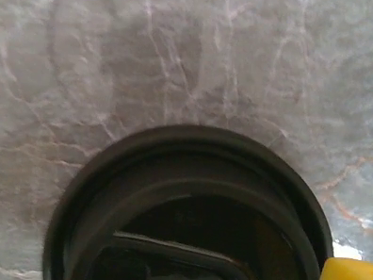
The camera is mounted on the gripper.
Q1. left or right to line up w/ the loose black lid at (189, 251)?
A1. right

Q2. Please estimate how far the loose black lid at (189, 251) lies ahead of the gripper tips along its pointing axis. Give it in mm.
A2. 7 mm

